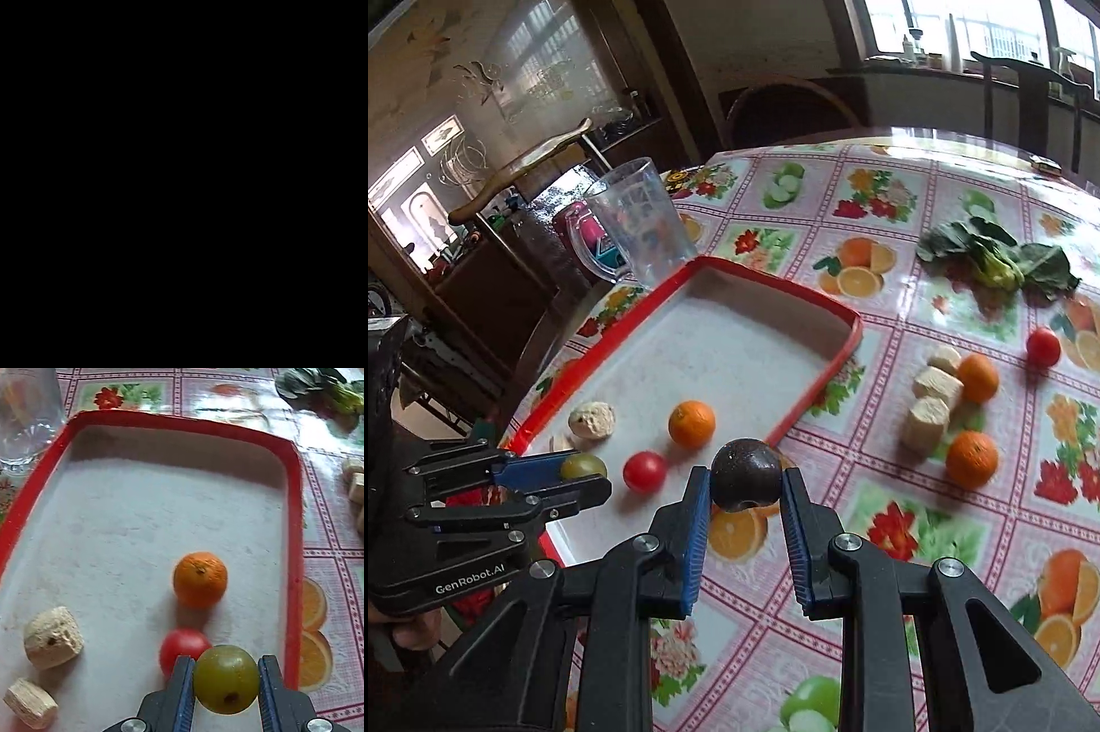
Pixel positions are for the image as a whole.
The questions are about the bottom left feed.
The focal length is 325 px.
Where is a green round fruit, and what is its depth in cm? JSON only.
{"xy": [226, 679], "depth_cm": 10.6}
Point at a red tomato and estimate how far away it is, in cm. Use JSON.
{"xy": [181, 647], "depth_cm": 17.3}
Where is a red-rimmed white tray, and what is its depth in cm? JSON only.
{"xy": [297, 531], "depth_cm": 22.4}
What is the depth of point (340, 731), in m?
0.074
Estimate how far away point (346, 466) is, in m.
0.281
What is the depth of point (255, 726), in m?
0.183
